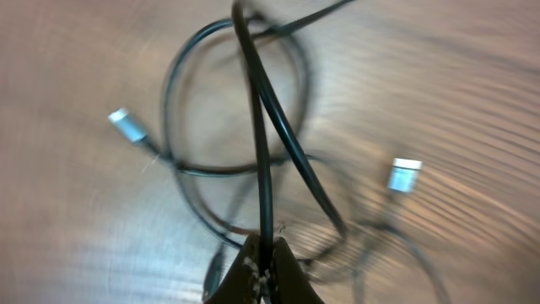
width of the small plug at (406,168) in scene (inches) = 0.9
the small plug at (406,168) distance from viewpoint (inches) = 8.9
